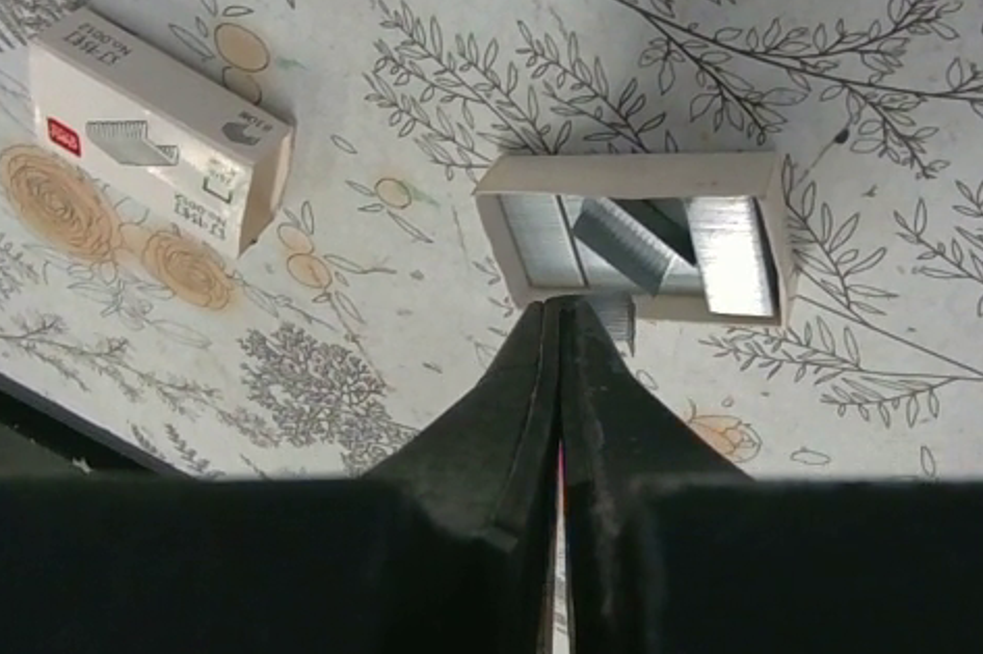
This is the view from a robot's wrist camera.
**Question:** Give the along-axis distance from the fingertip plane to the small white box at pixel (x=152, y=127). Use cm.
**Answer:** 4.9cm along the approach axis.

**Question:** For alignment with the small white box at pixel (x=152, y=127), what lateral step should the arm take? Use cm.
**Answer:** Best guess: 8.5cm left.

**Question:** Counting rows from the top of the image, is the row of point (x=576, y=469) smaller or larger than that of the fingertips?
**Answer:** The row number is larger for point (x=576, y=469).

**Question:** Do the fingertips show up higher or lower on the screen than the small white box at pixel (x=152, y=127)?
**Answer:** The fingertips are lower in the image.

